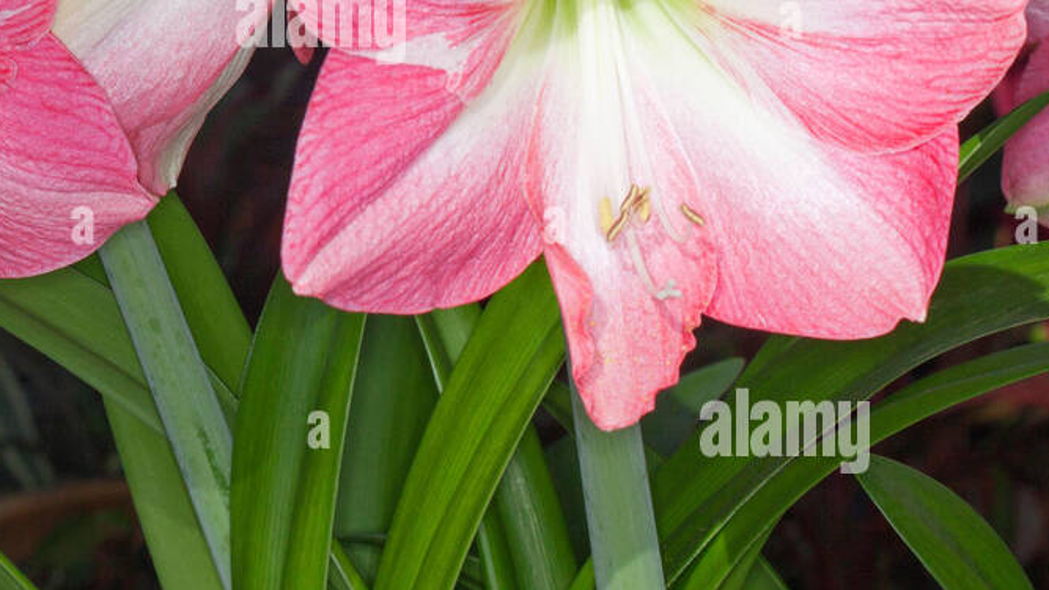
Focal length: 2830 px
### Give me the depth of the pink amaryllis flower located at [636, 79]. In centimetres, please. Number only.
66.1

